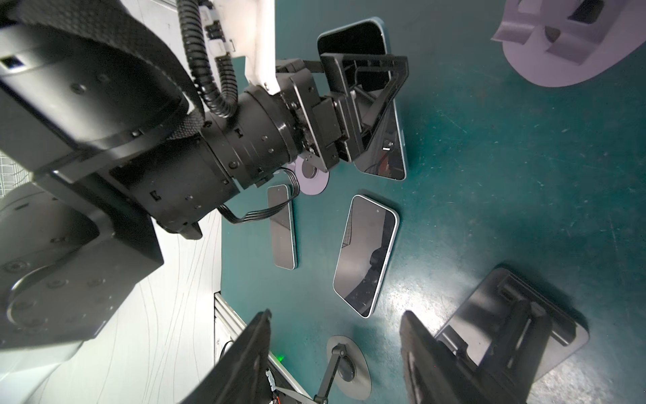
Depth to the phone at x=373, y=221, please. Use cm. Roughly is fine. 29
